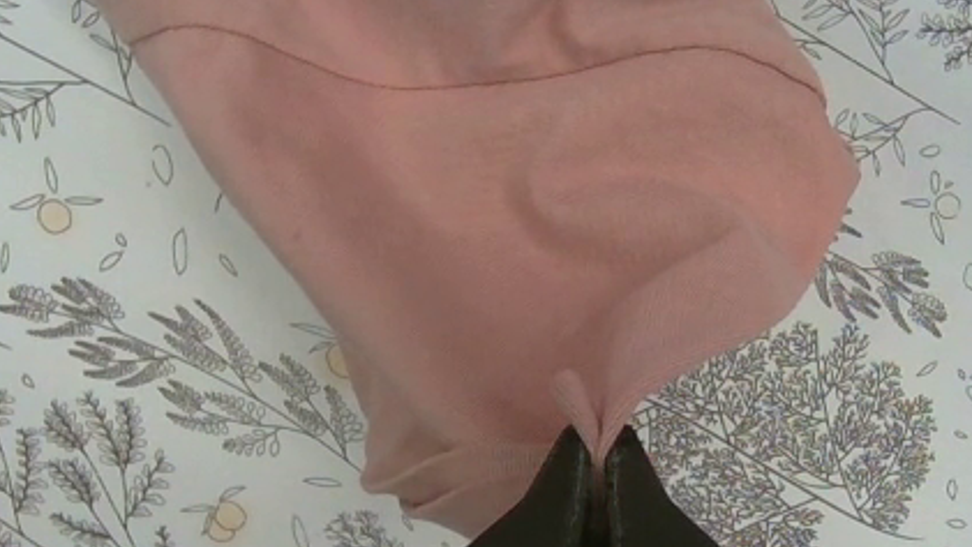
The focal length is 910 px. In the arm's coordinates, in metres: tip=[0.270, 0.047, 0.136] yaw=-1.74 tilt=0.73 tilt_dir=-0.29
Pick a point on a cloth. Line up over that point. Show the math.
Cloth: pixel (439, 8)
Going straight down, the gripper lands at: (560, 331)
Gap right in the image ~ -0.031 m
Gap up in the image ~ 0.086 m
Image right, in the arm's axes = (cos(yaw), sin(yaw)) = (cos(-1.74), sin(-1.74)) = (-0.168, -0.986)
Image up, in the arm's axes = (-sin(yaw), cos(yaw)) = (0.986, -0.168)
Move = gap right * image right + gap up * image up = -0.031 * (-0.168, -0.986) + 0.086 * (0.986, -0.168) = (0.090, 0.016) m
Target = tip + move = (0.270, 0.047) + (0.090, 0.016) = (0.360, 0.063) m
Length of the move = sqrt(0.090**2 + 0.016**2) = 0.091 m
Lined up before the move (within 0.02 m)? 0.091 >= 0.02, so no
